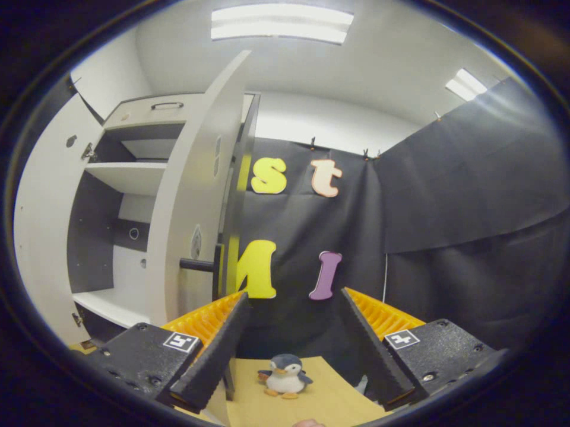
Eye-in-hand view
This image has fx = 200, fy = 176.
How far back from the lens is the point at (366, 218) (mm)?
Roughly 964 millimeters.
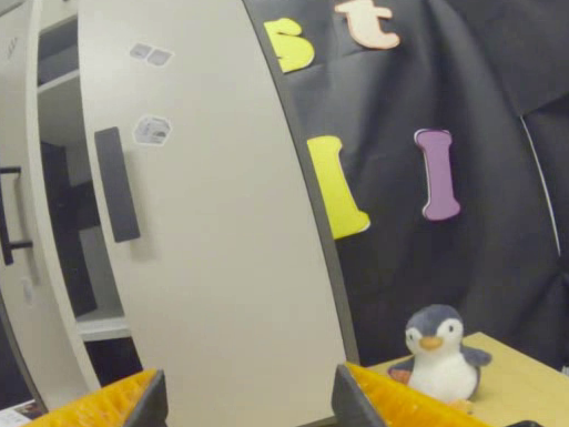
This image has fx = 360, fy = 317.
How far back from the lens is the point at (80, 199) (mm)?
Roughly 745 millimeters.
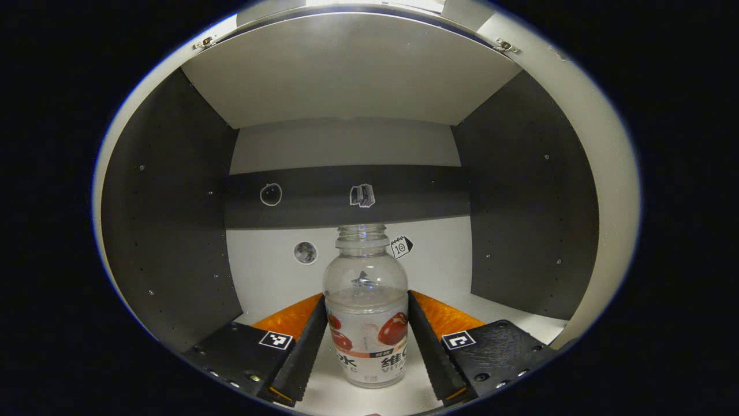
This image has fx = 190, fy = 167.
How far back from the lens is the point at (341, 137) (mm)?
Roughly 333 millimeters.
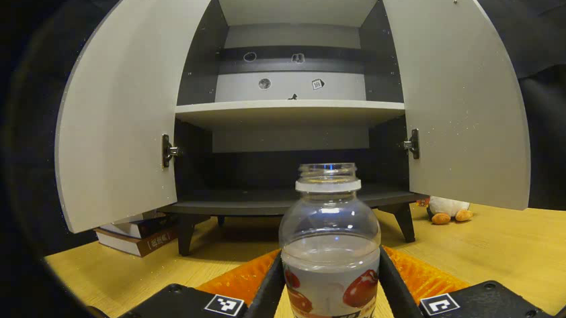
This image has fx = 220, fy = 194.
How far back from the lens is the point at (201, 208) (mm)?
Roughly 398 millimeters.
